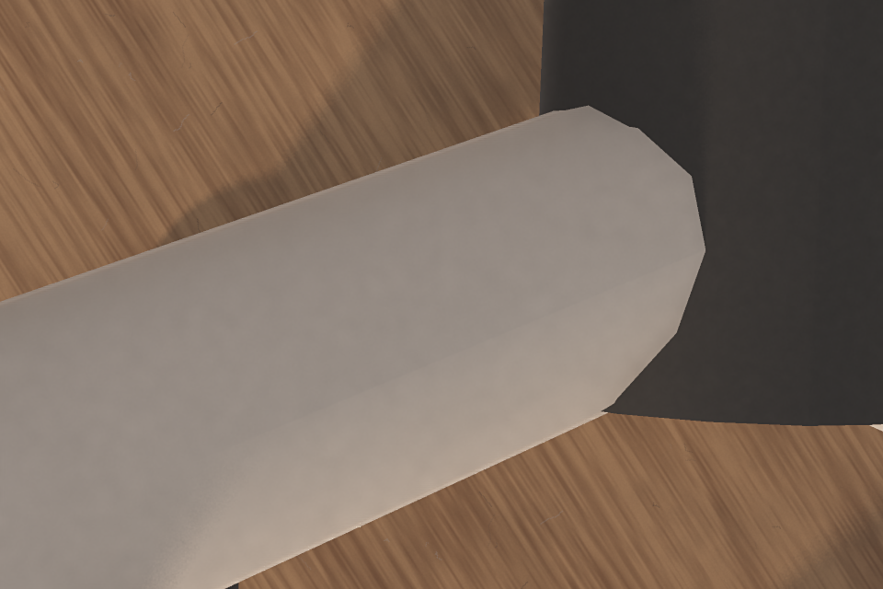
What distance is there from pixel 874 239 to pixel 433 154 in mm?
102

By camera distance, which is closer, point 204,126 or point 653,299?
point 653,299

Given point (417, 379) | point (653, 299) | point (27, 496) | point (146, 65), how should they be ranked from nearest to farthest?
point (27, 496), point (417, 379), point (653, 299), point (146, 65)

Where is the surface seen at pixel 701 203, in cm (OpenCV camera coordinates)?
(5.8, -2.0, 26.9)

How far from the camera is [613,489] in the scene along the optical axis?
0.601 meters

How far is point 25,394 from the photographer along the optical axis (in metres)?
0.221

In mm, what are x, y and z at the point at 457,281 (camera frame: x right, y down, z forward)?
(3, -3, 248)

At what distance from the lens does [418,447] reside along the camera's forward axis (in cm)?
24.8

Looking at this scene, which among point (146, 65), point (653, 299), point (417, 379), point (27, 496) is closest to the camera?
point (27, 496)

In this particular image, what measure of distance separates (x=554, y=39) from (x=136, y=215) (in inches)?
13.65

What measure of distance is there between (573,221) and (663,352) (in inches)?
1.51

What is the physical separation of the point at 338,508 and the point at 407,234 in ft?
0.190

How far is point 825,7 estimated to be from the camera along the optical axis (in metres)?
0.267

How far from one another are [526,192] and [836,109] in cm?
7.2

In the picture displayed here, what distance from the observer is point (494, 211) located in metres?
0.258

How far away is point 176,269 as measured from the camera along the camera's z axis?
0.801 feet

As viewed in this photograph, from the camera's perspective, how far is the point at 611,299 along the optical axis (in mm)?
260

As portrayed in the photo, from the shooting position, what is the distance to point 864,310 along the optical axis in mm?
274

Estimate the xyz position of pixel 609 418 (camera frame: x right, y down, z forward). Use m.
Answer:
(0.083, 0.061, 0.601)

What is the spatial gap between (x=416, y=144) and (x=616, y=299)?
0.350 meters

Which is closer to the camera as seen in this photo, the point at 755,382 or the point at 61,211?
the point at 755,382

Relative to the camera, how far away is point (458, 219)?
10.05 inches

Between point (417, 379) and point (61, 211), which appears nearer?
point (417, 379)
